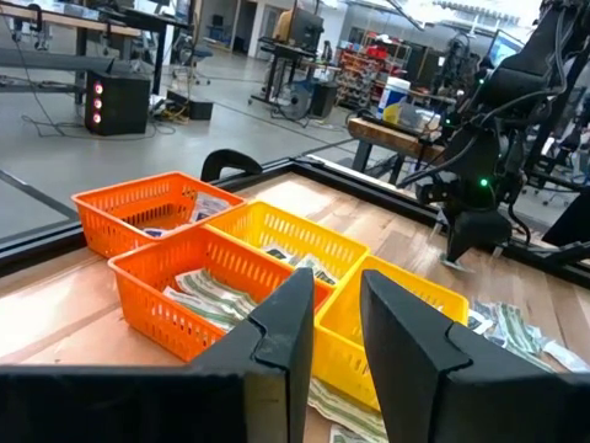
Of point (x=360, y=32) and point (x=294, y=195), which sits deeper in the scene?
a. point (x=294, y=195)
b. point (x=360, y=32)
b
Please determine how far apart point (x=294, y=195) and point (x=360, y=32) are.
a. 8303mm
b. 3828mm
b
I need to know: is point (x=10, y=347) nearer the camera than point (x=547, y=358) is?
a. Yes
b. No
a
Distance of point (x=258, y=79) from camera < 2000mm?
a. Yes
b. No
b
